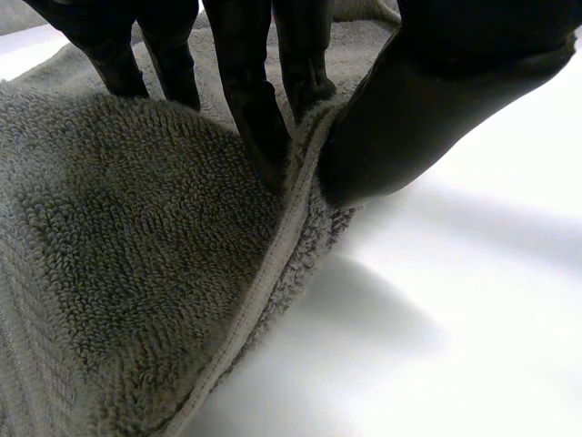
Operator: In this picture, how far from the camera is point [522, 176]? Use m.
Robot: 0.182 meters
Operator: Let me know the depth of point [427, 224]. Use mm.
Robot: 171 millimeters
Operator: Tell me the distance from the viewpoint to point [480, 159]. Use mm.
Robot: 193 millimeters
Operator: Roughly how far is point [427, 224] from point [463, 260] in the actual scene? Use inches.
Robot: 0.9 inches
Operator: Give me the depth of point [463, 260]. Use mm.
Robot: 159 millimeters
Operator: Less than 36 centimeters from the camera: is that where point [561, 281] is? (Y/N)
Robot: Y
